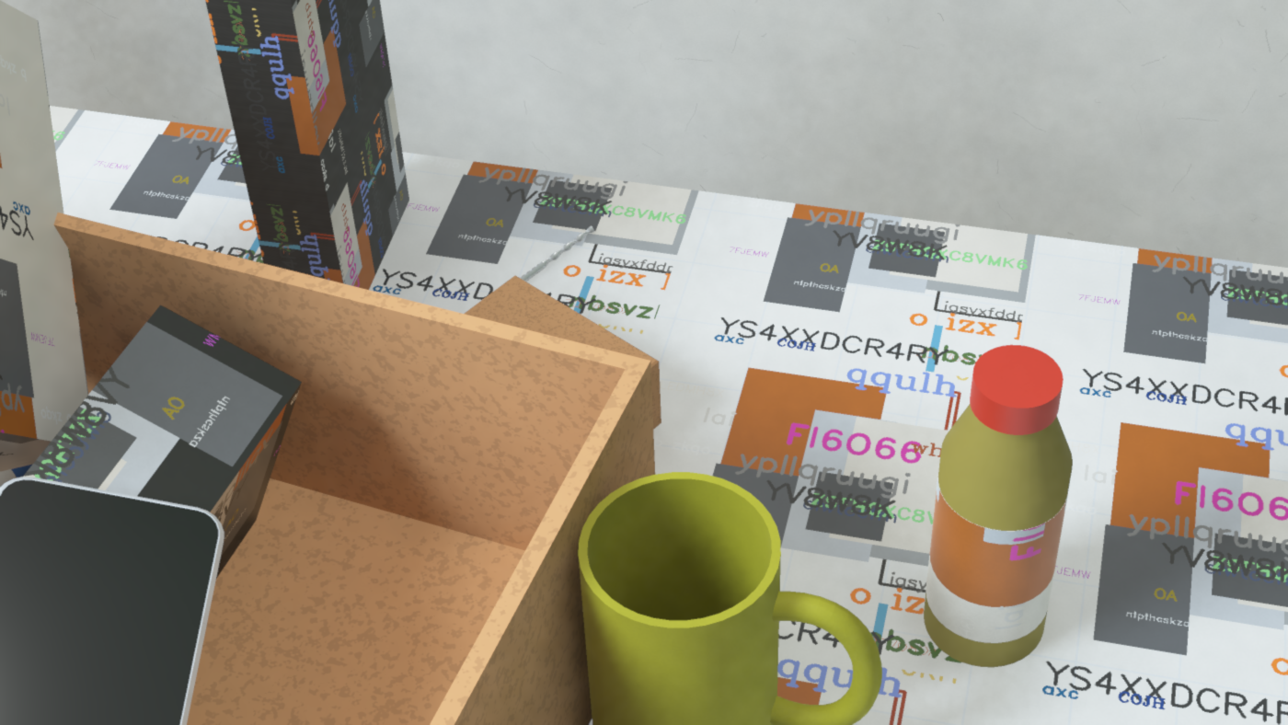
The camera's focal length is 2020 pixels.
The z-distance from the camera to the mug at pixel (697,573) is 71.9cm.
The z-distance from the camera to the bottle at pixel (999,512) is 69.1cm.
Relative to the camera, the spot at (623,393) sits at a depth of 69.2cm.
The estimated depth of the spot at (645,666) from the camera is 65.7cm.
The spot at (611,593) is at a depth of 70.8cm.
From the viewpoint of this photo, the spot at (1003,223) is 126.2cm away.
